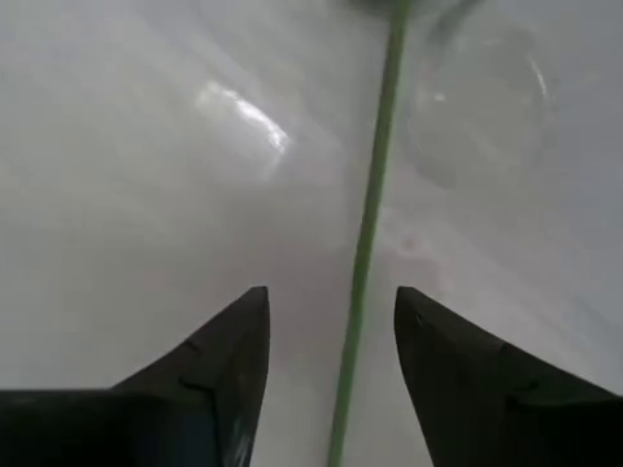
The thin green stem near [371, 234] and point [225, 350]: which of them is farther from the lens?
The thin green stem near [371, 234].
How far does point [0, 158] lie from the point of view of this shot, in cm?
11.6cm.
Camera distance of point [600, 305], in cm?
12.4cm.
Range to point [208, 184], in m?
0.119m.
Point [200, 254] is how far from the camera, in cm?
11.8cm.
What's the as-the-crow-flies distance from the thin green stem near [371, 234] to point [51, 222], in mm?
92mm.
